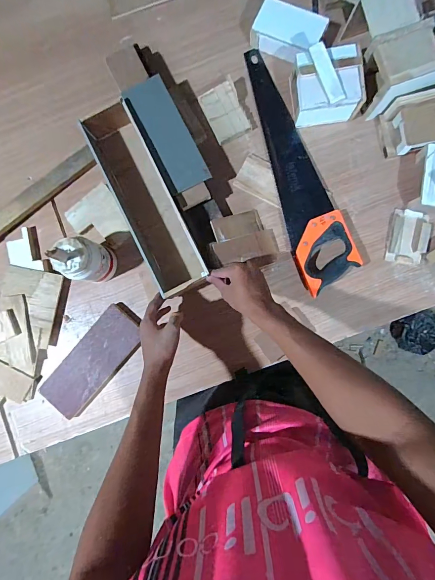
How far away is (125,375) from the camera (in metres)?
0.66

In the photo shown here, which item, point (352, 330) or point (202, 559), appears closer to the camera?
point (202, 559)

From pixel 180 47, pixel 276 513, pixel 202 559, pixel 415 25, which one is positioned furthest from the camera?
pixel 180 47

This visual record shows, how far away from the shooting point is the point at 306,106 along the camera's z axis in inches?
23.81

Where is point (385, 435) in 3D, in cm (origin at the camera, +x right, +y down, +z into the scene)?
(17.9, 15.6, 33.1)

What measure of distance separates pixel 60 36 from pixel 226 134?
1.532 feet

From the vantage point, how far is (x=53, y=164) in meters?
0.69

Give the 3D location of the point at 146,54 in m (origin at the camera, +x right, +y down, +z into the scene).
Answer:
(-0.156, -0.519, 0.685)

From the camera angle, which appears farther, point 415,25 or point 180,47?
point 180,47

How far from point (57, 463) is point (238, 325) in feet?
4.34

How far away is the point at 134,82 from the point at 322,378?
0.65 meters

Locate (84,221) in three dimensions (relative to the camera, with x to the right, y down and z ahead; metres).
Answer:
(-0.282, -0.147, 0.661)

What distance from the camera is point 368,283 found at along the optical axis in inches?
25.14

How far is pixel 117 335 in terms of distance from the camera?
0.64 m

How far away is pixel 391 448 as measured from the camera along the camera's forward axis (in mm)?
318

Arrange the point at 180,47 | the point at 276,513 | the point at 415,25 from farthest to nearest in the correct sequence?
the point at 180,47 > the point at 415,25 > the point at 276,513

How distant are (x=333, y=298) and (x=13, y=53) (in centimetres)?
92.0

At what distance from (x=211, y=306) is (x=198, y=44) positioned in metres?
0.58

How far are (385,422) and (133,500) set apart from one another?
0.30m

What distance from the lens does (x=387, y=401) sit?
0.34 meters

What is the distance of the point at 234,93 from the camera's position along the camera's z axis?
648mm

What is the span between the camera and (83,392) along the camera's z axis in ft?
2.09

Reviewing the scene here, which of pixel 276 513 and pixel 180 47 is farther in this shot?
pixel 180 47
